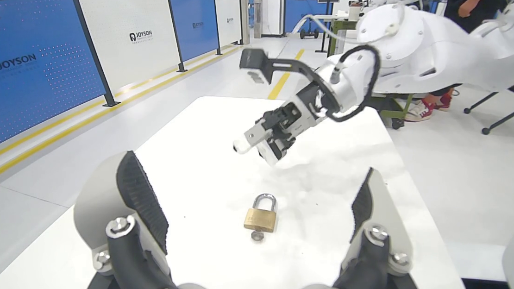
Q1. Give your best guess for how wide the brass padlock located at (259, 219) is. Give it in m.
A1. Approximately 0.04 m.

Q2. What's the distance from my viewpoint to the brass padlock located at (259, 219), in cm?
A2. Approximately 33 cm.

